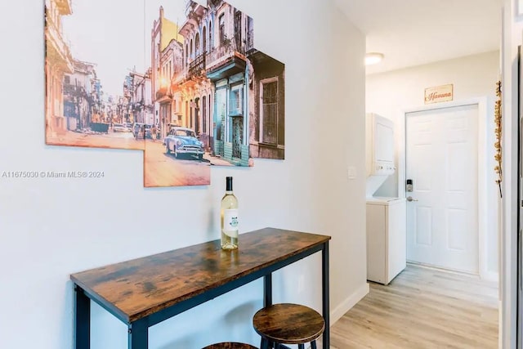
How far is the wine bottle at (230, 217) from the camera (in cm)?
130.2
